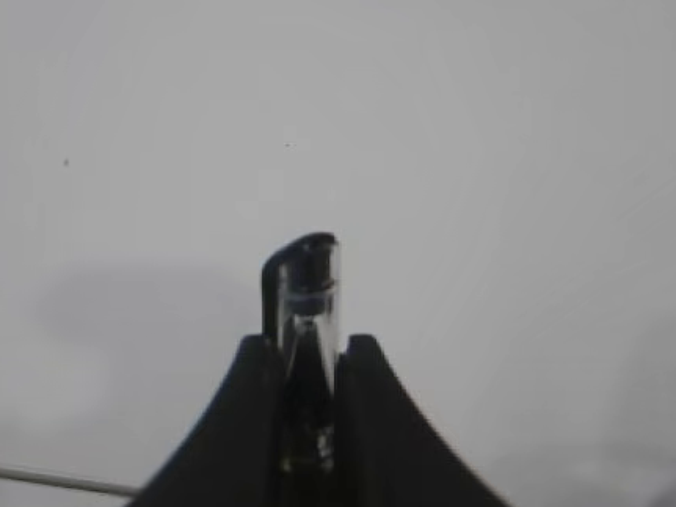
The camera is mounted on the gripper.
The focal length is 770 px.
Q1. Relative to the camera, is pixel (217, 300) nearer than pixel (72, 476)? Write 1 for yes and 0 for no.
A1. 0

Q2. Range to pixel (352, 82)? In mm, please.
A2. 445 millimetres

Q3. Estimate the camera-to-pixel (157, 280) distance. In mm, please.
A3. 356 millimetres

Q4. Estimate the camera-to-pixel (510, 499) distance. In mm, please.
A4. 294 millimetres

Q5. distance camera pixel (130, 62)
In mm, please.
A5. 460 millimetres

